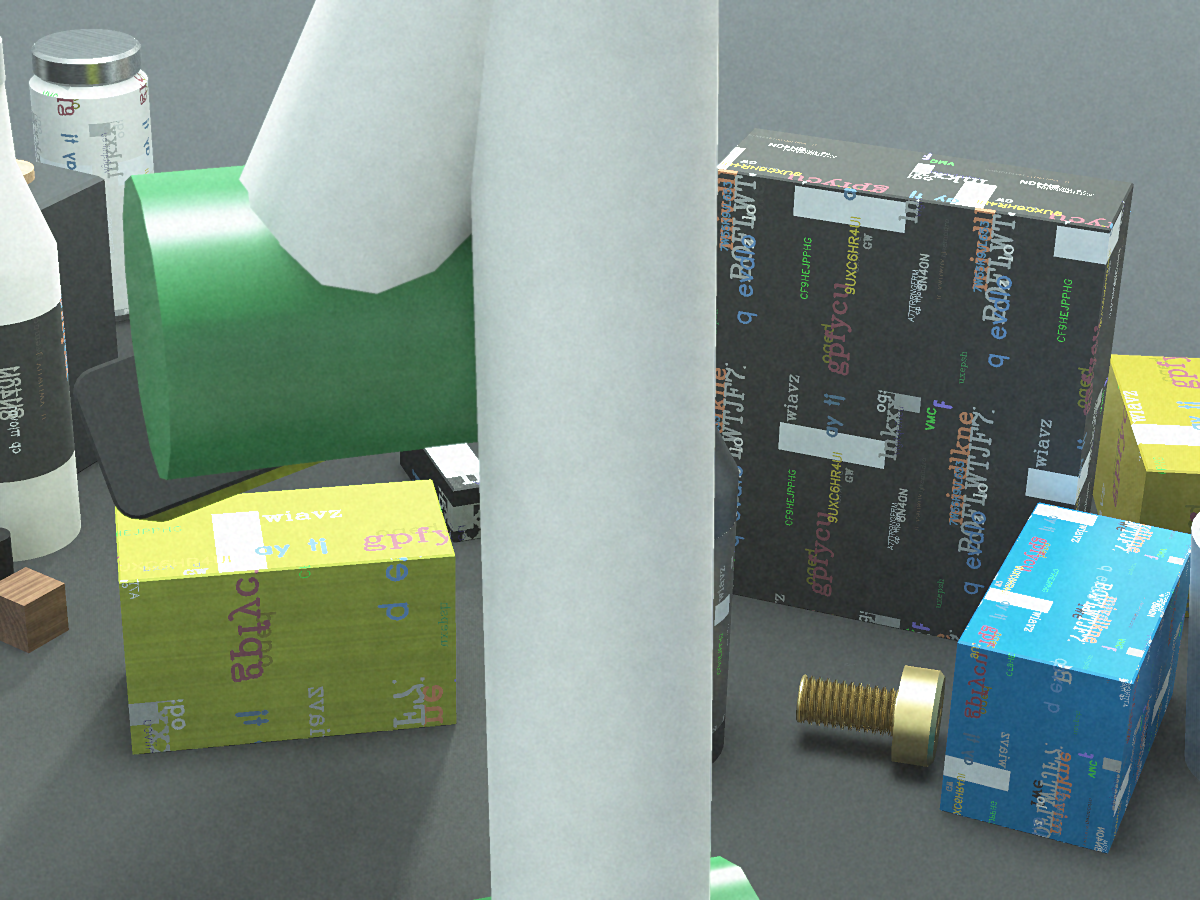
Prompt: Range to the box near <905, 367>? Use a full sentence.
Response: The box near <905, 367> has a depth from the camera of 38.4 inches.

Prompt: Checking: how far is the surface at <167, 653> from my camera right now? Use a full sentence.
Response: The depth at the surface at <167, 653> is 36.0 inches.

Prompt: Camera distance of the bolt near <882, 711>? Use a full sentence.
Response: The picture puts the bolt near <882, 711> at a depth of 36.6 inches.

